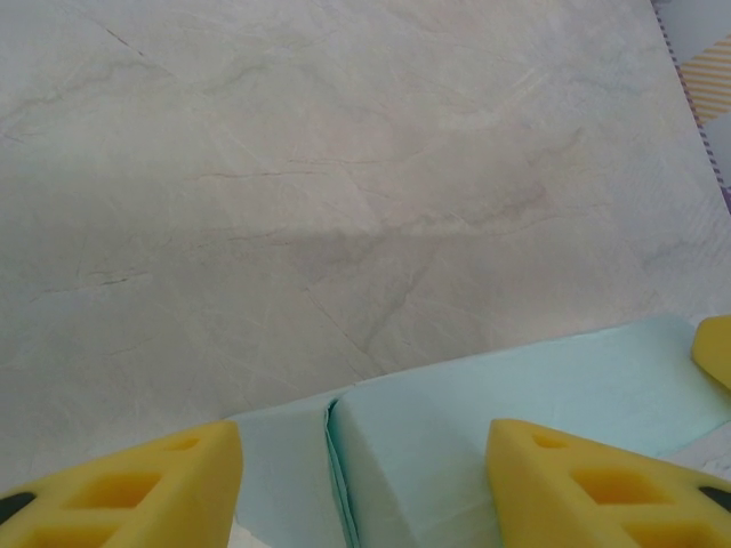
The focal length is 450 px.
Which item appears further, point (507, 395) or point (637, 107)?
point (637, 107)

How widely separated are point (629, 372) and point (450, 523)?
0.08 m

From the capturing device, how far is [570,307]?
306 mm

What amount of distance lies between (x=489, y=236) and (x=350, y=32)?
155 mm

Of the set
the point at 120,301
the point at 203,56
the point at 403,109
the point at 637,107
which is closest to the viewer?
the point at 120,301

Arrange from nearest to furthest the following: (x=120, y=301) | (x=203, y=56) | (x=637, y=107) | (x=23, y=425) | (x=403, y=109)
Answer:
(x=23, y=425) < (x=120, y=301) < (x=203, y=56) < (x=403, y=109) < (x=637, y=107)

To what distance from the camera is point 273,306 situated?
0.20 metres

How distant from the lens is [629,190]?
39.4 cm

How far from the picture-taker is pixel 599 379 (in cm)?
12.6

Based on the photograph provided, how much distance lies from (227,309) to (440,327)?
4.53 inches

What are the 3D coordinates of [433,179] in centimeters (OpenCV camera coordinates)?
(4.6, -5.9, 27.6)

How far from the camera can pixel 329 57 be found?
26.3 centimetres

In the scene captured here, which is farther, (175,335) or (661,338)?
(175,335)

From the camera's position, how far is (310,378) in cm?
20.2

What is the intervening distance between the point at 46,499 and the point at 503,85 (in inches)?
14.42

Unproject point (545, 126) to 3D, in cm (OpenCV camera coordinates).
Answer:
(14.9, -11.9, 35.6)

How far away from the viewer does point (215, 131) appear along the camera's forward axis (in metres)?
0.21

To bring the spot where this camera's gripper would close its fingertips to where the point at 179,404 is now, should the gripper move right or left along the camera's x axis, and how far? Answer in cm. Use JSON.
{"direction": "left", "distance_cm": 7.0}

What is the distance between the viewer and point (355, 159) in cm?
25.1

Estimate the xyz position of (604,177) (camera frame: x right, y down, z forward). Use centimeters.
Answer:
(20.9, -8.3, 37.8)

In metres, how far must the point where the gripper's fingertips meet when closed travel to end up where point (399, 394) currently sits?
0.01

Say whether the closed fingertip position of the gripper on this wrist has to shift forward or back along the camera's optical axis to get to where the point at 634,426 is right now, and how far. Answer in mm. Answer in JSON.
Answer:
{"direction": "forward", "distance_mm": 25}

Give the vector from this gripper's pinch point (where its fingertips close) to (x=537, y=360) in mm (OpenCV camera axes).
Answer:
(49, -11, 32)

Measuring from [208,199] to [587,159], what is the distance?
31.7 centimetres

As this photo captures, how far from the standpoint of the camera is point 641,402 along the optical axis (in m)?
0.12

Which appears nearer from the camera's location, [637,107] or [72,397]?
[72,397]

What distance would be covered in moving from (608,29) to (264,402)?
519mm
